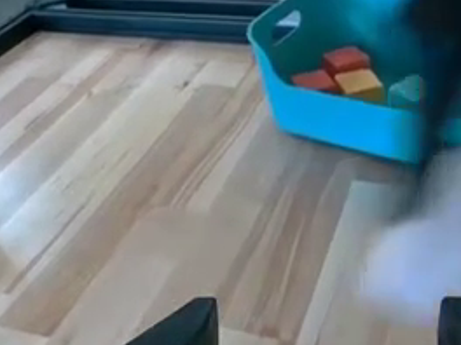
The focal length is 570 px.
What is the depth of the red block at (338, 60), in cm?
45.8
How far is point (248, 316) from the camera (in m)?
0.31
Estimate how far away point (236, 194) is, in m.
0.40
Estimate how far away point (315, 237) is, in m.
0.36
